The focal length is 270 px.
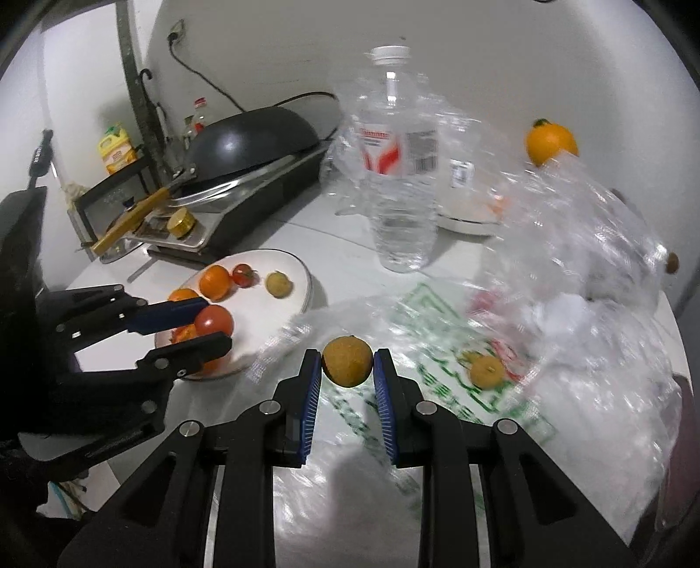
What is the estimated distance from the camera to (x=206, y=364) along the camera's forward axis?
200 mm

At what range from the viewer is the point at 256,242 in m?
0.390

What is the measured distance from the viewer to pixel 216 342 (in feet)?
0.462

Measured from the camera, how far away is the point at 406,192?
8.78 inches

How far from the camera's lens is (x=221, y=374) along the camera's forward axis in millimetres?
180

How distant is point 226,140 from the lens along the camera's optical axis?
388 millimetres

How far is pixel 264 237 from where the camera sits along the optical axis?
39.8cm

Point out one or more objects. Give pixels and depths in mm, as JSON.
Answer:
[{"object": "printed plastic bag", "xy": [442, 349], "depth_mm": 202}, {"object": "round brownish-yellow fruit", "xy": [346, 360], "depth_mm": 116}, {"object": "counter", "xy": [332, 249], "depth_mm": 339}]

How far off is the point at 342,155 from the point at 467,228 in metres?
0.180

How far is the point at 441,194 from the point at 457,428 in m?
0.281

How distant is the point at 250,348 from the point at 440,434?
20.2 cm

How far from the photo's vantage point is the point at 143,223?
40.2 cm

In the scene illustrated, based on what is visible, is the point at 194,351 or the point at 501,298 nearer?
the point at 194,351

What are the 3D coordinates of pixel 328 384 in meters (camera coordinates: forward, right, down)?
(0.199, -0.014, 0.077)

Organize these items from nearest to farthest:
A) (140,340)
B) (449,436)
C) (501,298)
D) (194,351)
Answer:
(449,436), (194,351), (501,298), (140,340)

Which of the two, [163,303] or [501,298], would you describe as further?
[501,298]

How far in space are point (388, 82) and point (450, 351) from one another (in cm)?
23.0

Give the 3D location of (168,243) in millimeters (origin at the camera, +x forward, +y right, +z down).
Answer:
(319, -252, -60)
